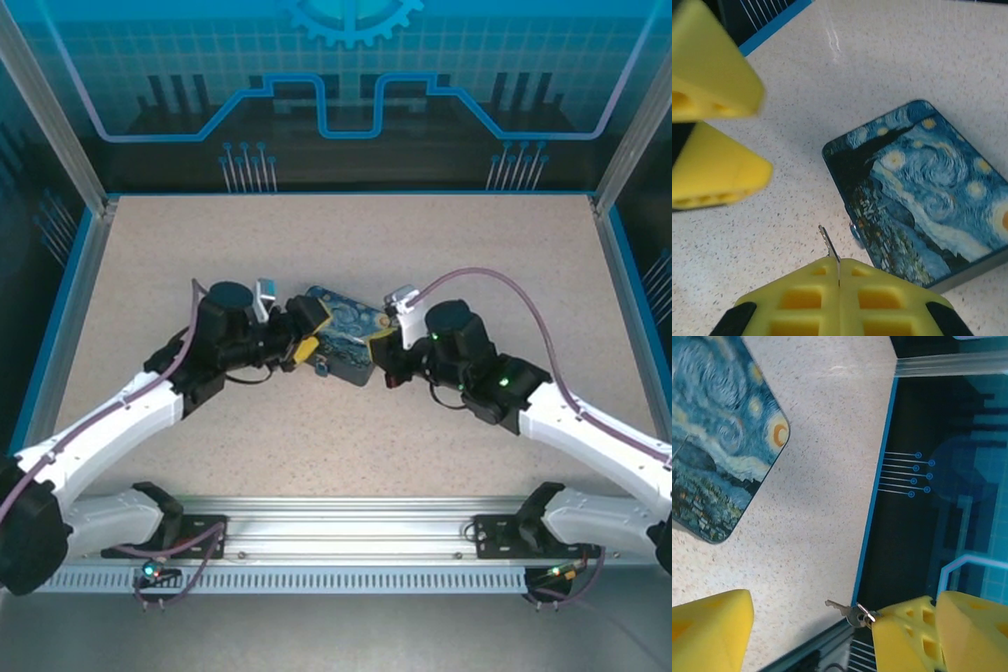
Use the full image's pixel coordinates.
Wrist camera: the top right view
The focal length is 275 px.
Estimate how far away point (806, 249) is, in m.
0.322
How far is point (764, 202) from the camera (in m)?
0.378
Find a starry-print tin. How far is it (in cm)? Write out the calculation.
Pixel: (939, 190)
Edges: (866, 251), (974, 147)
Apparent size = sqrt((974 - 866)^2 + (251 - 147)^2) = 150 px
Real size ≈ 13.5 cm
Distance from the camera = focal length * real size / apparent size = 275 * 13.5 / 150 = 24.8 cm
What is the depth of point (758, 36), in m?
0.682
